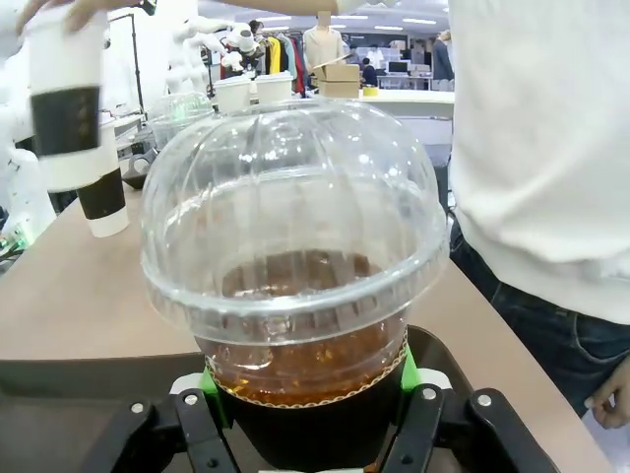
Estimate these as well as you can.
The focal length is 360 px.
Need the camera-distance difference: pixel (x=52, y=316) minus pixel (x=456, y=381).

100 mm.

Need the camera-distance difference: pixel (x=603, y=313) minus pixel (x=214, y=210).

187 mm.

Need the camera-distance difference: pixel (x=539, y=337) minus pixel (x=490, y=335).

81 mm.

